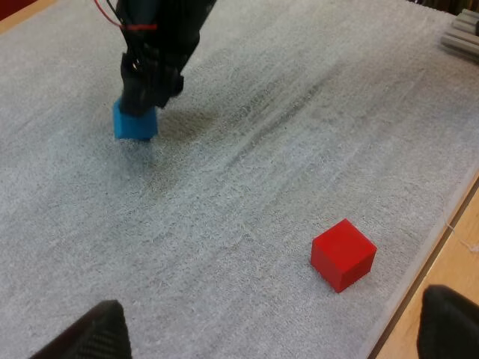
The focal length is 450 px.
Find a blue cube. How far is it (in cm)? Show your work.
Pixel: (135, 123)
Opposite edges: (113, 118), (157, 122)
Apparent span = √((157 − 113)² + (122 − 118)²) = 44 px
Physical span ≈ 4.7 cm
Distance from the camera = focal length × physical span / apparent span = 450 × 4.7 / 44 = 48.1 cm
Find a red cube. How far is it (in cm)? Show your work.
Pixel: (342, 254)
Opposite edges: (322, 233), (362, 276)
Apparent span = √((362 − 322)² + (276 − 233)²) = 59 px
Physical span ≈ 5.2 cm
Distance from the camera = focal length × physical span / apparent span = 450 × 5.2 / 59 = 39.7 cm
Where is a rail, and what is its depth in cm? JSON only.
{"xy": [464, 34], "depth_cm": 60.1}
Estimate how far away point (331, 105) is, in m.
0.555
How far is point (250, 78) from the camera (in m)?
0.595
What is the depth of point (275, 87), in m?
0.581
